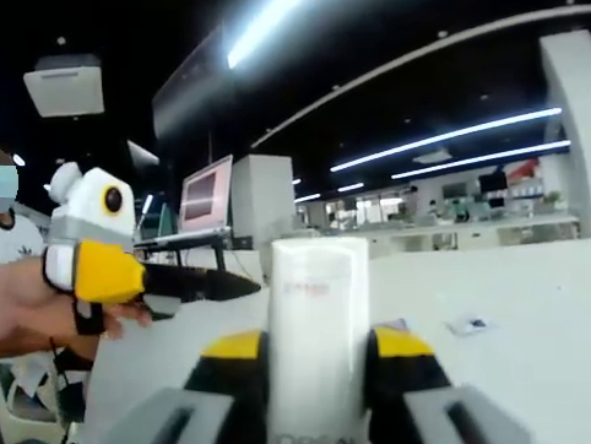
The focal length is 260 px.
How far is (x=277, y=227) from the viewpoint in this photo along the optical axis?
5.08 metres

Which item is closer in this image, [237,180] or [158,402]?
[158,402]

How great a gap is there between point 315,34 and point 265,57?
2.136ft

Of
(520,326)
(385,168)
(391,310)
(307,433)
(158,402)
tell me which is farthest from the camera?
(385,168)

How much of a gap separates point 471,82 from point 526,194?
2.71 m

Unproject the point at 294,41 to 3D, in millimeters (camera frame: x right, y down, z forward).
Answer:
(-46, -1901, 2225)

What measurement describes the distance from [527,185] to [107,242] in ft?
18.83

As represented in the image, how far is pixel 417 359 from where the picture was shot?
73 millimetres

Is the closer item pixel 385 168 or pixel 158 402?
pixel 158 402

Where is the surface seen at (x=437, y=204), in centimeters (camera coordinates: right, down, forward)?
(303.2, -38.4, 493.1)

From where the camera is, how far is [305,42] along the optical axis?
2.25 metres

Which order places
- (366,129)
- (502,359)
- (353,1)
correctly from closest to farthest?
(502,359), (353,1), (366,129)

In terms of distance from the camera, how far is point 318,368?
0.09m

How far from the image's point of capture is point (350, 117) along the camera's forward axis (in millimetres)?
3964

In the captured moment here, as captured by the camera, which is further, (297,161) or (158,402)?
(297,161)

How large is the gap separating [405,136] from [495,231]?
3.27 metres

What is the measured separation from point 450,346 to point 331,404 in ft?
0.77

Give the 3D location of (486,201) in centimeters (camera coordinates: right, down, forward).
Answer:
(376.7, -40.3, 408.1)

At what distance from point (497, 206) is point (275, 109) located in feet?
14.74

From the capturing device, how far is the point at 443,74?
249.2 cm

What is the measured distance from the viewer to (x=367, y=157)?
5.00 m

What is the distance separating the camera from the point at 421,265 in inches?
28.96

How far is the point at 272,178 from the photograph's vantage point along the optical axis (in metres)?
5.22
